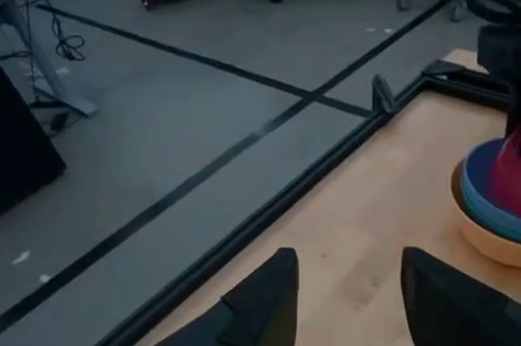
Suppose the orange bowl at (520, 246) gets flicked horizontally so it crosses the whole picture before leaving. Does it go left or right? left
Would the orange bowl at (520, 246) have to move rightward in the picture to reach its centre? no
